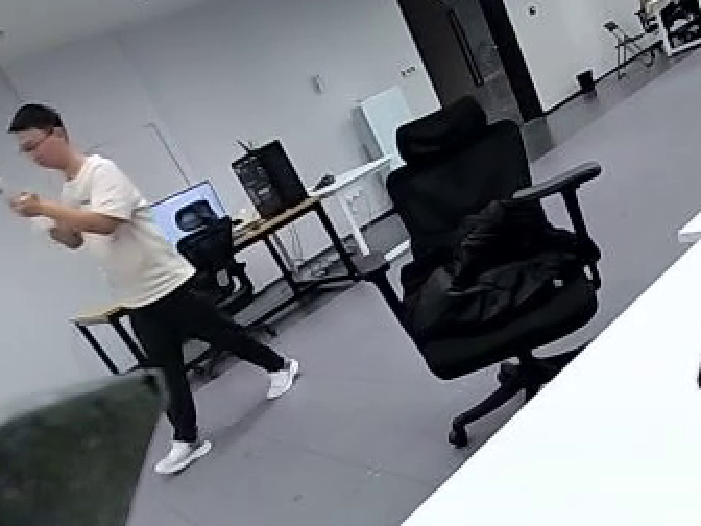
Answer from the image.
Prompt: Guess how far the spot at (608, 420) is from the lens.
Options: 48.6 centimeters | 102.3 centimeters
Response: 48.6 centimeters

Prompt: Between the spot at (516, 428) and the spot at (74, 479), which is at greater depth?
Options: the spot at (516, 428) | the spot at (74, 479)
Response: the spot at (516, 428)

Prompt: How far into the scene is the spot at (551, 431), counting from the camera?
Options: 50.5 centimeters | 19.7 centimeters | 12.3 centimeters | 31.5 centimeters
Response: 50.5 centimeters

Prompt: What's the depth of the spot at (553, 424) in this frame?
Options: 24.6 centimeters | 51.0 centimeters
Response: 51.0 centimeters

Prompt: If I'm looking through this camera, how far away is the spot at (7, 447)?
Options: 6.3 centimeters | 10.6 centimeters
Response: 6.3 centimeters

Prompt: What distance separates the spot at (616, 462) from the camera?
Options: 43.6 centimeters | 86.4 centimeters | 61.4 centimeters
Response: 43.6 centimeters

